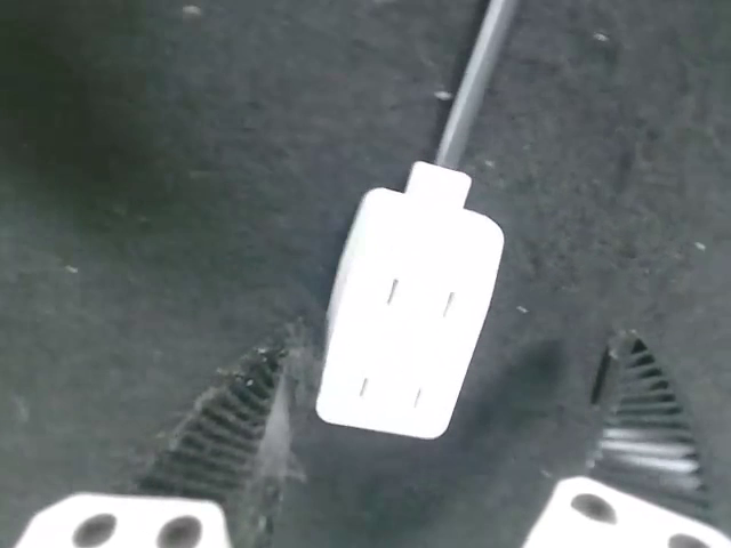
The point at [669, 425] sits 91mm from the camera.
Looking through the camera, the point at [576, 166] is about 115mm away.
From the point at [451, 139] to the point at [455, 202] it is 13mm.
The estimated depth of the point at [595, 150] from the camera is 114mm.
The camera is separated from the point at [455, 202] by 112mm.
